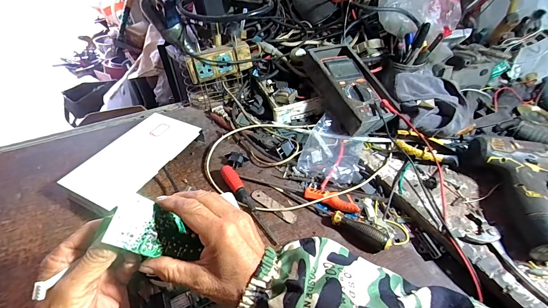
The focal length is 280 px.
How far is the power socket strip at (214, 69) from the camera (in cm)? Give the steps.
Edges: (188, 70), (250, 53)
True span across the line of sight ≈ 13.8 cm
Span in the image = √((250 − 188)² + (70 − 53)²) = 64 px
Depth = focal length × true span / span in the image = 280 × 13.8 / 64 = 60.4 cm
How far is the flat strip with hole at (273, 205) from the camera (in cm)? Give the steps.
Edges: (252, 192), (295, 221)
True span across the line of sight ≈ 8.7 cm
Span in the image = √((295 − 252)² + (221 − 192)²) = 52 px
Depth = focal length × true span / span in the image = 280 × 8.7 / 52 = 46.8 cm
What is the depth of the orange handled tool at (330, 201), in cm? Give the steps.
Edges: (303, 195), (359, 206)
True span across the line of sight ≈ 9.3 cm
Span in the image = √((359 − 303)² + (206 − 195)²) = 57 px
Depth = focal length × true span / span in the image = 280 × 9.3 / 57 = 45.7 cm
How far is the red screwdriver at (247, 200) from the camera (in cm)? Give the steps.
Edges: (223, 166), (276, 245)
True span across the line of sight ≈ 15.6 cm
Span in the image = √((276 − 223)² + (245 − 166)²) = 95 px
Depth = focal length × true span / span in the image = 280 × 15.6 / 95 = 46.0 cm
